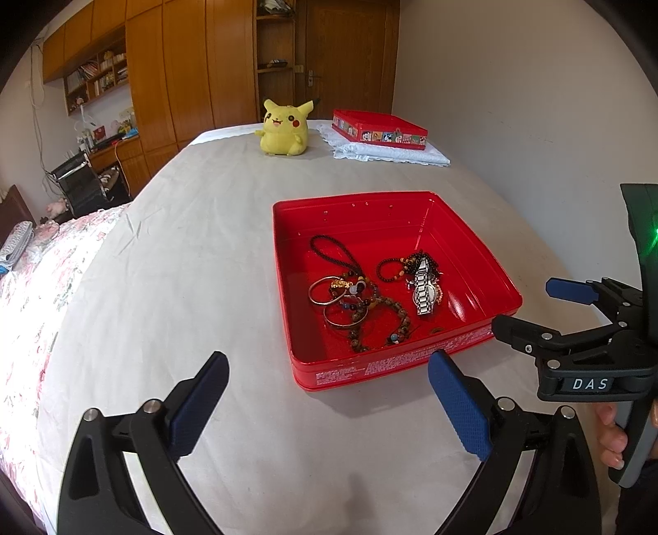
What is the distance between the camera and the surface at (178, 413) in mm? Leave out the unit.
64

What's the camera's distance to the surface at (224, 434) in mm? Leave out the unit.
185

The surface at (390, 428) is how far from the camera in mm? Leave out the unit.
198

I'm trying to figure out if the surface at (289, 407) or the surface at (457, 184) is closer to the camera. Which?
surface at (289, 407)

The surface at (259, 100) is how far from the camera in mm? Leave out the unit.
1579

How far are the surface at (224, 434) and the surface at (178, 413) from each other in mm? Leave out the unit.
161

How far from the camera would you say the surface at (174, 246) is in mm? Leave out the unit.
354

